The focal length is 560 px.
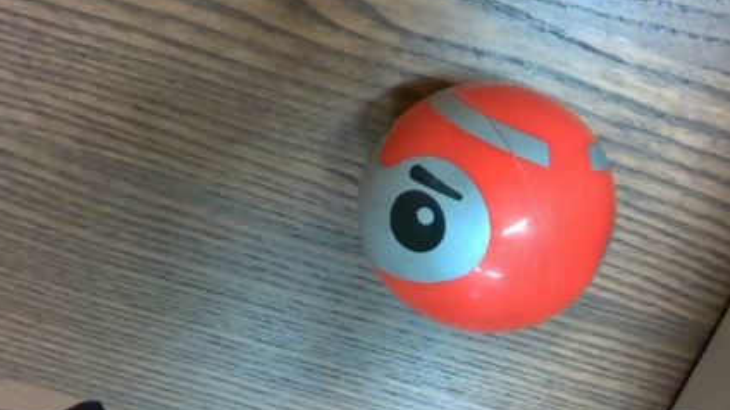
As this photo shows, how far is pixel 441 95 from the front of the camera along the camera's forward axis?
0.406ft

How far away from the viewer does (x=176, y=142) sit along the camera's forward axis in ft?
0.54

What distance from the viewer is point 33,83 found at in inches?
6.38

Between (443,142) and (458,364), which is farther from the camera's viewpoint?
(458,364)

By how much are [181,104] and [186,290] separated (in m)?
0.06

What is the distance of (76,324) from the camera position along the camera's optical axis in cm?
18.7

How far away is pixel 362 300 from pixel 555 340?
64 millimetres

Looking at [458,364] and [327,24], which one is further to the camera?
[458,364]

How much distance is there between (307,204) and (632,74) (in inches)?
3.85

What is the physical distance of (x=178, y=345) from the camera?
0.613 feet

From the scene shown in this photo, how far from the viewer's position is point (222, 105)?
16.0 cm

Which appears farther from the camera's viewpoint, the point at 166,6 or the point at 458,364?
the point at 458,364

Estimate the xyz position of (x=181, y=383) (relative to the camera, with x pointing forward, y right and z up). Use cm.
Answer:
(19.2, -6.3, -6.1)

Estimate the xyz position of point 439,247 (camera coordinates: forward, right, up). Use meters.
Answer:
(0.110, 0.015, -0.008)

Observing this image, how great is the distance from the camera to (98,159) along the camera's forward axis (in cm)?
16.8

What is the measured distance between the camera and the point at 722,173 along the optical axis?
0.512 feet

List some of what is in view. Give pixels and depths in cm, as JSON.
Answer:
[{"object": "red ball", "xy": [486, 205], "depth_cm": 10.6}]

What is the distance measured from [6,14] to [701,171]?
19.8cm
